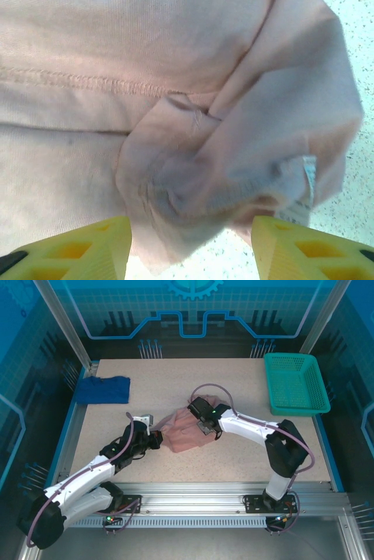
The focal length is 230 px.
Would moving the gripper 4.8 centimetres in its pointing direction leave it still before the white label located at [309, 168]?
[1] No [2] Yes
1
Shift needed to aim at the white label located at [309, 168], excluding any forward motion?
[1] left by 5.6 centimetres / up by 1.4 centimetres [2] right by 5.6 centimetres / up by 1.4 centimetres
2
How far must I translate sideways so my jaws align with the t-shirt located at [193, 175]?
right by 0.1 centimetres
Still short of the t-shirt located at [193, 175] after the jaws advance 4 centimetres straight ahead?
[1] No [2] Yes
1
